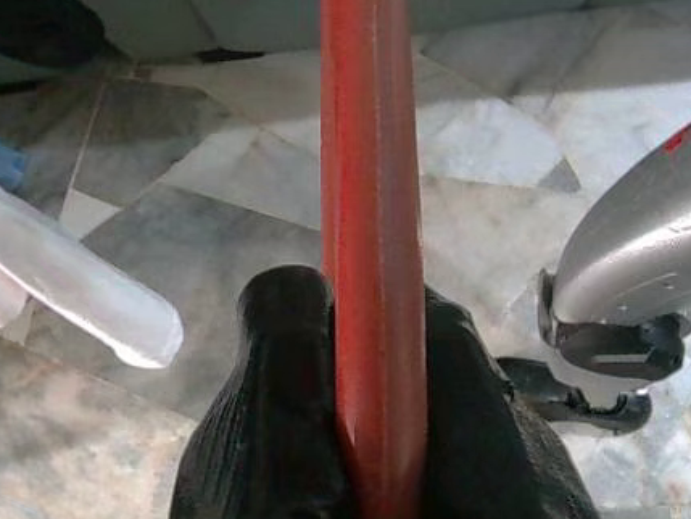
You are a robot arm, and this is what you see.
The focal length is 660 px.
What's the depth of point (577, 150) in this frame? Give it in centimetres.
91.9 centimetres
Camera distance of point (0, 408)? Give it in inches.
34.3 inches
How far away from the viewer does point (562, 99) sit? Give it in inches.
37.5 inches
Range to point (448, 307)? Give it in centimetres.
7.6 centimetres
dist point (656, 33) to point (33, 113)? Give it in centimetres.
97.4 centimetres
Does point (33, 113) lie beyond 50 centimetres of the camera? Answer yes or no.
yes
